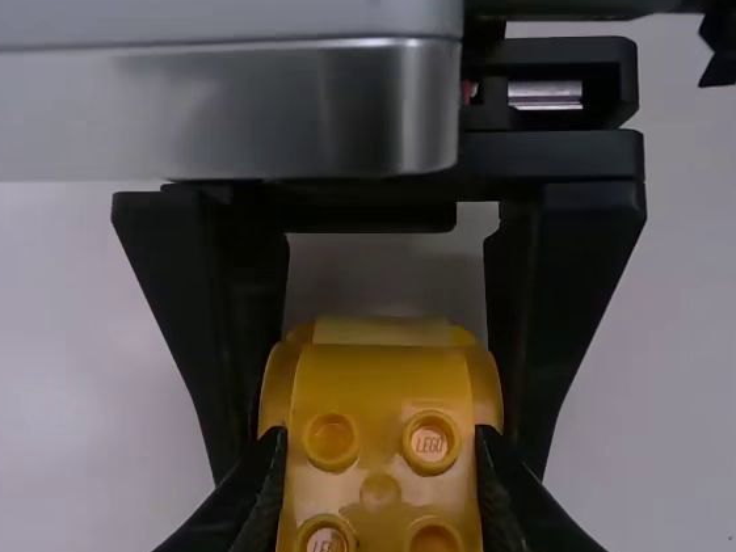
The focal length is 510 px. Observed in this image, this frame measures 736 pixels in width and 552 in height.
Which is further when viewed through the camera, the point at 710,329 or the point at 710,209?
the point at 710,209

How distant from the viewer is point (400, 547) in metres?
0.081

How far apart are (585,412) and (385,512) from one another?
0.084 meters

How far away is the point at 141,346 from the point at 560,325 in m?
0.119

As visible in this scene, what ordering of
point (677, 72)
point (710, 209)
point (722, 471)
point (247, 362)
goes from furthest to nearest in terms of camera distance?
1. point (677, 72)
2. point (710, 209)
3. point (722, 471)
4. point (247, 362)

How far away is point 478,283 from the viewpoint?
6.43 inches

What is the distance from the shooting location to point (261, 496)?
0.232 ft

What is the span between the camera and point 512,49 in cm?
9.2

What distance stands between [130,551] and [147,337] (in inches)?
2.25

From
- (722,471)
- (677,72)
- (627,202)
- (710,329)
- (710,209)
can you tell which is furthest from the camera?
(677,72)

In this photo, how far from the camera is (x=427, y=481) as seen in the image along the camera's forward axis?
85mm

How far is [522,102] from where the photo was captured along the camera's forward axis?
0.308 ft

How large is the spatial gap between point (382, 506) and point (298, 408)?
0.86 inches

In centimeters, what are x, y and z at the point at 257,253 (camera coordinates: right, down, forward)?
(-2.6, -0.5, 11.9)

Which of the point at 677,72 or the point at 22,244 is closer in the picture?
the point at 22,244

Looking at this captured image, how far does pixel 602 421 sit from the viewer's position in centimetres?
14.2

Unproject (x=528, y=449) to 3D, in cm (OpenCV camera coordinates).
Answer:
(3.3, 3.6, 10.7)

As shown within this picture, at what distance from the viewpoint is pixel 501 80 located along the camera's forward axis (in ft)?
0.303

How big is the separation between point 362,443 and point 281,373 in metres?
0.026

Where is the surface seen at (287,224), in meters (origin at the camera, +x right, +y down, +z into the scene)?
(-0.019, -0.012, 0.119)

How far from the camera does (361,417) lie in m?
0.091

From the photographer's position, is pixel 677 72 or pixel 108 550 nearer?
pixel 108 550

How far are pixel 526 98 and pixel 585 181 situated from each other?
2.1 centimetres
